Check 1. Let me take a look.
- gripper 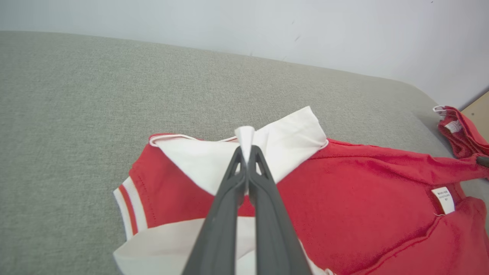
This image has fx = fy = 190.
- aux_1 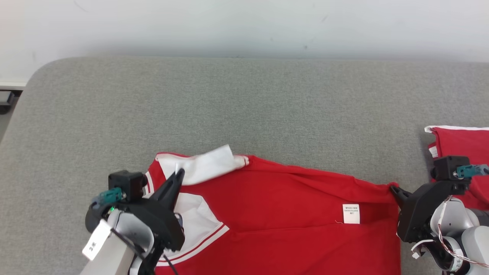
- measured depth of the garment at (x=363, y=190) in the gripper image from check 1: 19.4 cm
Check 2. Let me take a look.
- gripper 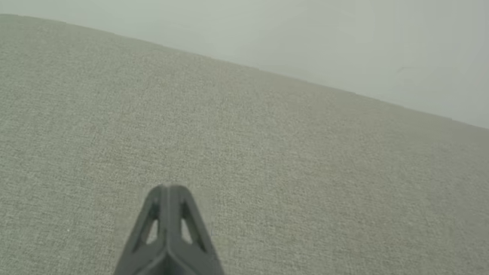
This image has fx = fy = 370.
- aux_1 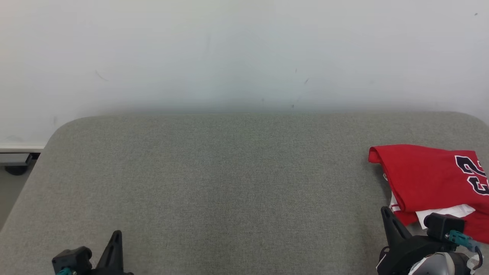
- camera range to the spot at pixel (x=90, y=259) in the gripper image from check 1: 11.2 cm
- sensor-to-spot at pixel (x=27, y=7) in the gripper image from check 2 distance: 54.2 cm
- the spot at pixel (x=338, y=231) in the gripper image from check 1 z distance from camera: 15.6 cm
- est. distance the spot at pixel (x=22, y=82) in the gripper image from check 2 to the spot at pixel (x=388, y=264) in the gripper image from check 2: 30.7 cm
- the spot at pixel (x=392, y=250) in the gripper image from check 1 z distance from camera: 16.0 cm
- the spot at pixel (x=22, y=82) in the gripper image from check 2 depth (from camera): 28.3 cm
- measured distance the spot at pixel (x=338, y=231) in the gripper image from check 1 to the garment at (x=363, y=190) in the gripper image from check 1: 6.3 cm
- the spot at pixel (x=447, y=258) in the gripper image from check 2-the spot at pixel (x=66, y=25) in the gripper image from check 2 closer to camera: the spot at pixel (x=447, y=258) in the gripper image from check 2
